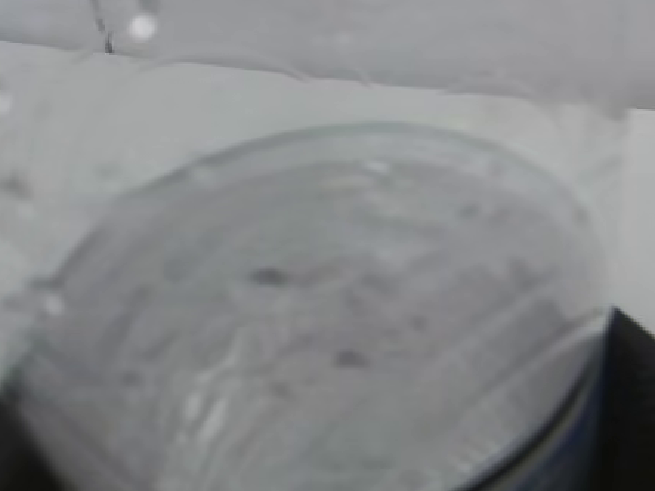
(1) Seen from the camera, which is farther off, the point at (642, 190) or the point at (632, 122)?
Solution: The point at (632, 122)
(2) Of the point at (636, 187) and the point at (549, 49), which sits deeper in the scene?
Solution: The point at (549, 49)
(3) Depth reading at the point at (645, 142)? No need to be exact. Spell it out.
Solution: Thirty-two centimetres
